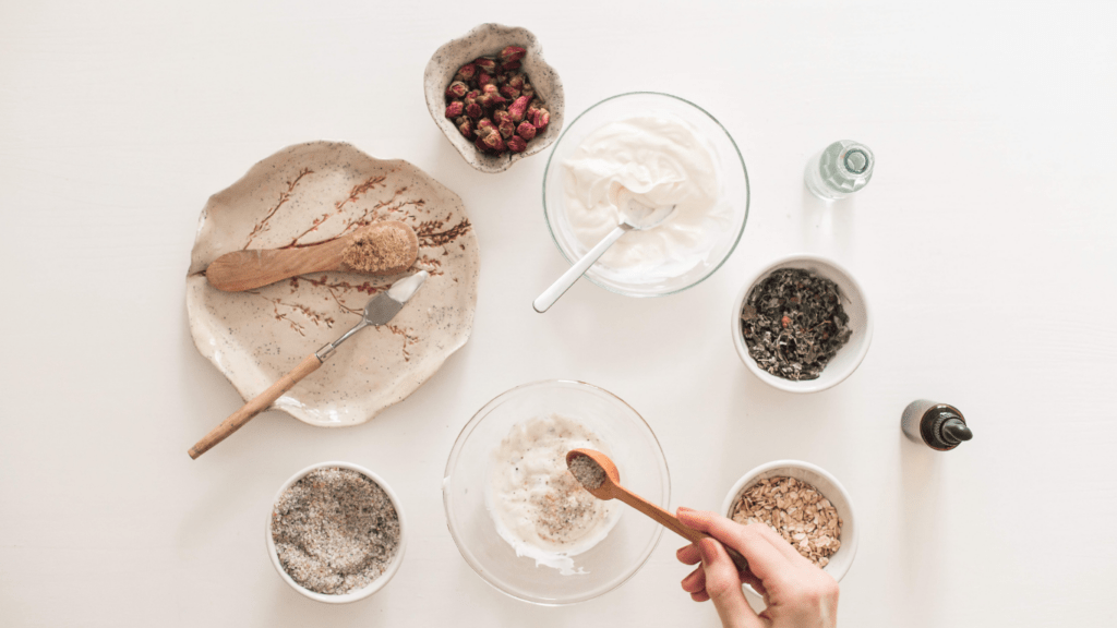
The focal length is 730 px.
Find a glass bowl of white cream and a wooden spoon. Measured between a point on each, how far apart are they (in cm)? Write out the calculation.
Glass bowl of white cream: pixel (548, 503), depth: about 48.8 cm
Wooden spoon: pixel (315, 258), depth: about 49.1 cm
Difference in the image plane: about 22.6 cm
Depth difference = 49.1 - 48.8 = 0.3 cm
Distance = sqrt(difference in the image plane^2 + depth difference^2) = sqrt(22.6^2 + 0.3^2) = 22.6 cm
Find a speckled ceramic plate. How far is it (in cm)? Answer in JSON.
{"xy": [332, 299], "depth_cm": 50.3}
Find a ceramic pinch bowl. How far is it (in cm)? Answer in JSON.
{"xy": [492, 47], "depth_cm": 48.6}
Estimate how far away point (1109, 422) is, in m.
0.528
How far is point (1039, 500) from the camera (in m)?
0.526
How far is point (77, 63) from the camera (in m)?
0.525
